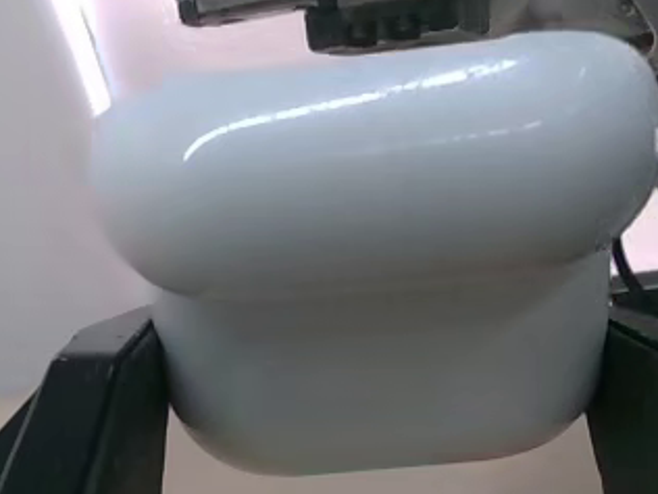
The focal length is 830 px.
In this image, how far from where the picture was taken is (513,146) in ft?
0.230

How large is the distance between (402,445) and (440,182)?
35 mm

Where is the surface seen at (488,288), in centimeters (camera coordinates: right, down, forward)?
(1.6, 0.4, 8.3)

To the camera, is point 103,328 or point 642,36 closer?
point 103,328

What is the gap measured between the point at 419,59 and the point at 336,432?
0.137 ft

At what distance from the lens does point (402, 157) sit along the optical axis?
70mm

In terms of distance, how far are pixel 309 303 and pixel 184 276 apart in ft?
0.051

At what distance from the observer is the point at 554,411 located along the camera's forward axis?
90mm

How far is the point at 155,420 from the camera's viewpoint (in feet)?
0.298

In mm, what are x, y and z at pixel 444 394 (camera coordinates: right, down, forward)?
(12, 16, 89)

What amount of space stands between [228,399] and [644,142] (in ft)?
0.163

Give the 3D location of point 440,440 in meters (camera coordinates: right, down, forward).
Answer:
(0.012, 0.022, 0.092)

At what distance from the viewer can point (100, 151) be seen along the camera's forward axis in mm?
74

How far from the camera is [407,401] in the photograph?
89mm

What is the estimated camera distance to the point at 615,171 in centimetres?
7.2

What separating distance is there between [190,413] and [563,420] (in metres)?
0.042

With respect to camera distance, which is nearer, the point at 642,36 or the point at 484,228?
the point at 484,228

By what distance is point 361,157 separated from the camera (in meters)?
0.070

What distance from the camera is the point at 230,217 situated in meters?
0.071

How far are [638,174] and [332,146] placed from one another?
27 mm
